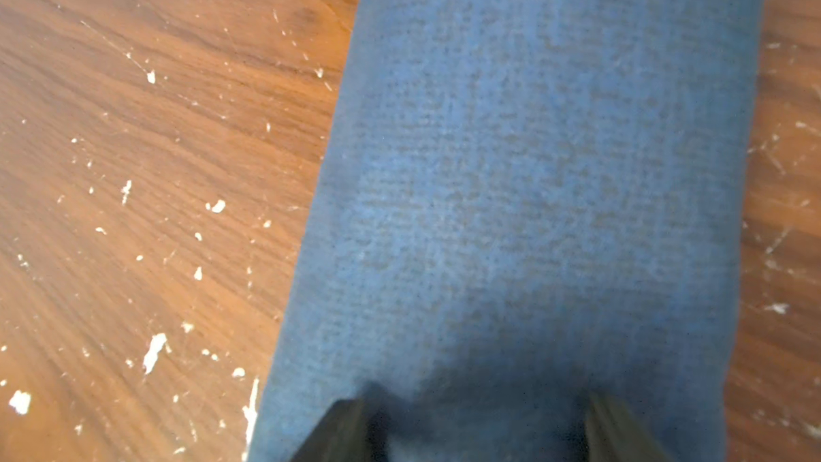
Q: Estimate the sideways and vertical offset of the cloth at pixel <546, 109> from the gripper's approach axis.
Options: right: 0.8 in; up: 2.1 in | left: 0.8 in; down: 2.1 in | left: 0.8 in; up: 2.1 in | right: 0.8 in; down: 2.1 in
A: right: 0.8 in; up: 2.1 in
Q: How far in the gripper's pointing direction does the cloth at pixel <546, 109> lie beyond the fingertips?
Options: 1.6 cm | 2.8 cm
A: 2.8 cm
